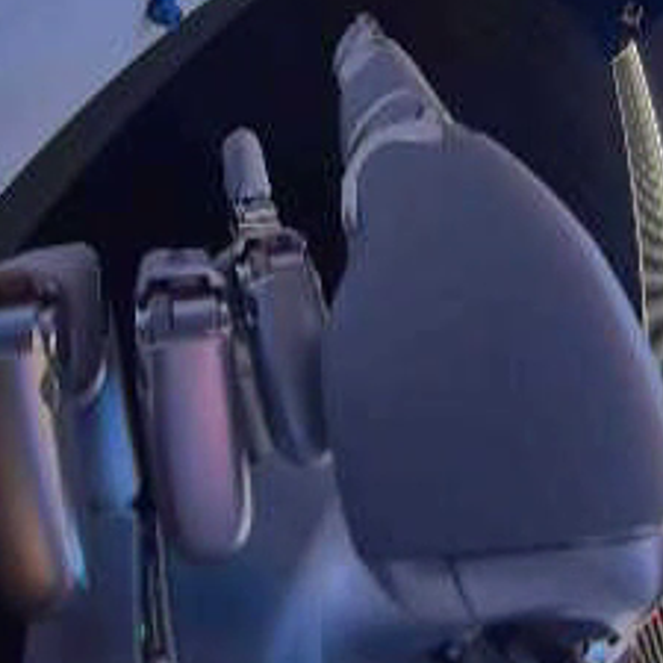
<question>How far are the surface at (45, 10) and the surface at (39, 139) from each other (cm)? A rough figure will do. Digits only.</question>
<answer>8</answer>
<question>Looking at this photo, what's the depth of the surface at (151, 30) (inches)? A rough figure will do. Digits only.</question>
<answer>10</answer>
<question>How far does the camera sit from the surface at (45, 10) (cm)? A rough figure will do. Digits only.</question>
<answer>14</answer>
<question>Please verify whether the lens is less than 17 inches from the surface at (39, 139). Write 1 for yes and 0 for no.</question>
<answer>1</answer>
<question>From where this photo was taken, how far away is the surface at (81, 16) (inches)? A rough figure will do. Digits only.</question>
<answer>7</answer>
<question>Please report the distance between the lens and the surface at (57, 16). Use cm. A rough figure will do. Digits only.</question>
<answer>15</answer>
